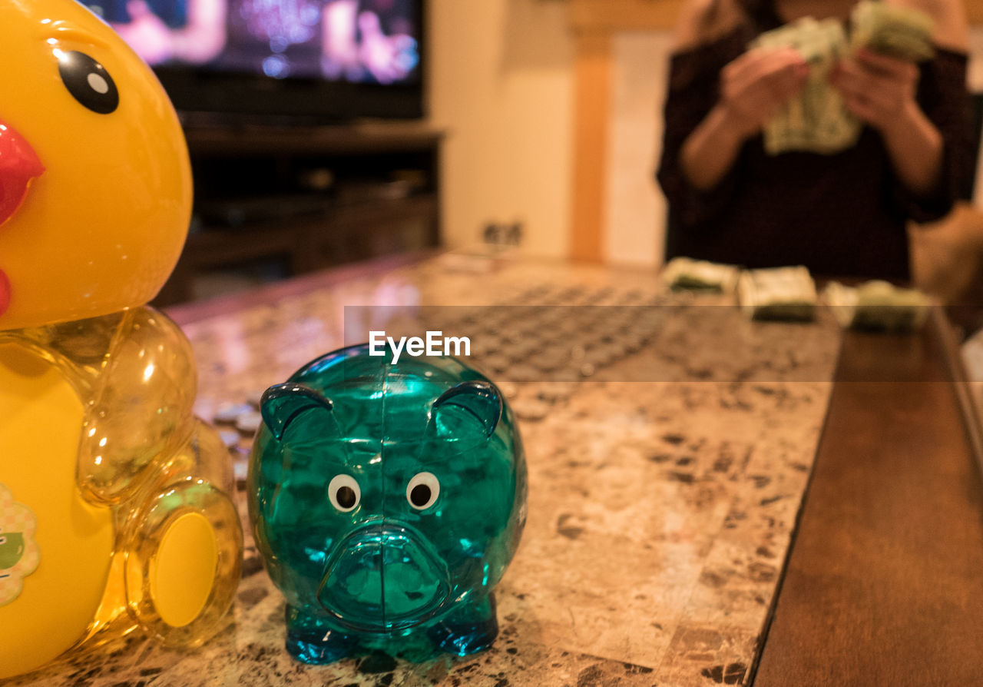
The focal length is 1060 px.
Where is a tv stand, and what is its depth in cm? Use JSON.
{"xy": [308, 197], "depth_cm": 226.8}
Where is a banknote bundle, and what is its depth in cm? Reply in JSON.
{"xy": [817, 94], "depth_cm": 126.7}
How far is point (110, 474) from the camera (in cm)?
56.8
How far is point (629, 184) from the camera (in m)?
2.832
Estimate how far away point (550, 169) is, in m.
2.981
